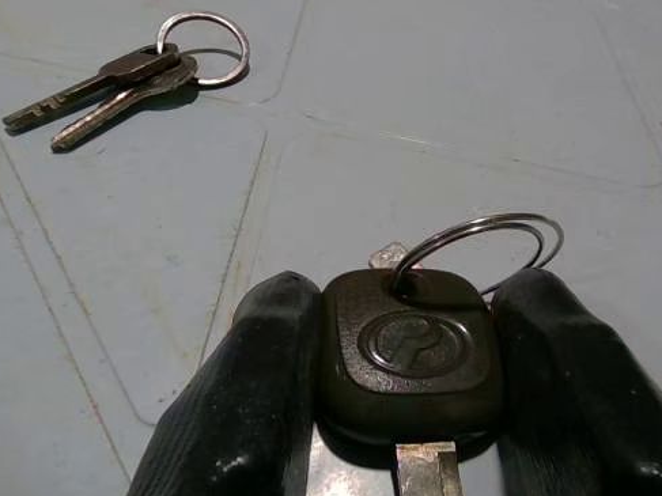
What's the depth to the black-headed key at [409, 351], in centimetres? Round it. 9 centimetres.
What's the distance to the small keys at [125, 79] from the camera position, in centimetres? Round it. 15 centimetres.
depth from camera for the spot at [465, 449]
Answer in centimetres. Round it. 9 centimetres.
